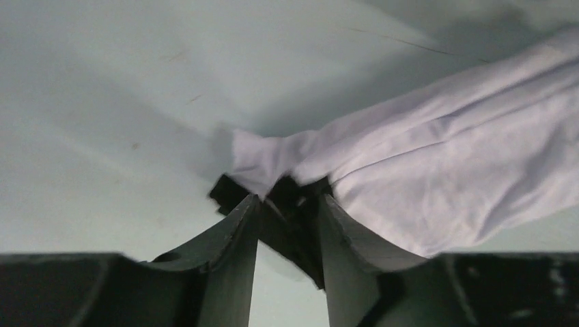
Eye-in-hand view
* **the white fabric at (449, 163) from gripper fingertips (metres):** 0.08
